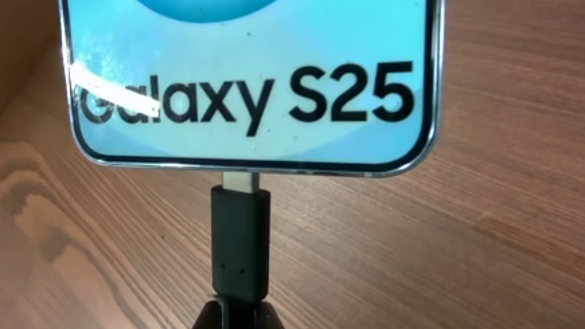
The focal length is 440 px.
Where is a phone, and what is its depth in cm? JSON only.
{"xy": [252, 30], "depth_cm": 7.3}
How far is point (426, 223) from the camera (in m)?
0.348
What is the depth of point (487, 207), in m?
0.331
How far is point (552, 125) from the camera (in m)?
0.331
